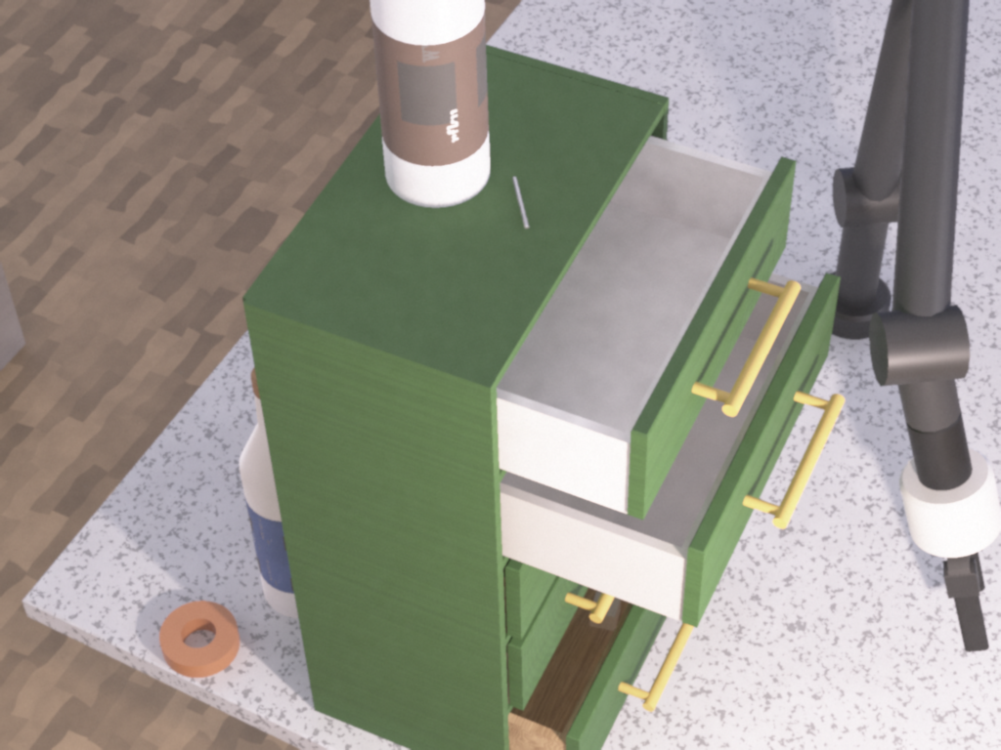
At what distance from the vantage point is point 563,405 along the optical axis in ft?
4.732

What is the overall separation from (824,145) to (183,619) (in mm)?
912

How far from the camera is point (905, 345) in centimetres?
149.7

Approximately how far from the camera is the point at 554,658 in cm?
179.6

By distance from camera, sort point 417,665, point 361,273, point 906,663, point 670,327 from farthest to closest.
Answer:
point 906,663
point 417,665
point 670,327
point 361,273

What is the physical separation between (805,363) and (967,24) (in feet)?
0.980

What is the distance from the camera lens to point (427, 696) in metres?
1.668

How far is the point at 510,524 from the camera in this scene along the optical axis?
1456 millimetres

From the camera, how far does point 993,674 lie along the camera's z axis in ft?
5.873

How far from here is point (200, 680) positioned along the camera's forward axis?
1.804 meters

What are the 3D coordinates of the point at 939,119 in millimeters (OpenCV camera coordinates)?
(336, -196, 1533)

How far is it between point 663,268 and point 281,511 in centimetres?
35.0

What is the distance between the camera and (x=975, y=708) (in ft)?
5.799

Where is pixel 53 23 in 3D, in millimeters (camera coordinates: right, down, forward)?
(-789, -620, 3535)

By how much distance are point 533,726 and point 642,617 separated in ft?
0.450

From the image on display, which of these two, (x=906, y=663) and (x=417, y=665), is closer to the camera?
(x=417, y=665)

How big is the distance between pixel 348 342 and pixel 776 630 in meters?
0.643

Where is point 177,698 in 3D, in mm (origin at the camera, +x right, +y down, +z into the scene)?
(-424, 425, 2628)

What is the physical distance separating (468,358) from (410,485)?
5.88 inches

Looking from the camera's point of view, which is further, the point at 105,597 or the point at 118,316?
the point at 118,316

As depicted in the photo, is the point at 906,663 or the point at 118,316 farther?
the point at 118,316

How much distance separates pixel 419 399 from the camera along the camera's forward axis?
136.5 cm

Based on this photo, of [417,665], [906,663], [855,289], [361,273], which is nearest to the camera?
[361,273]
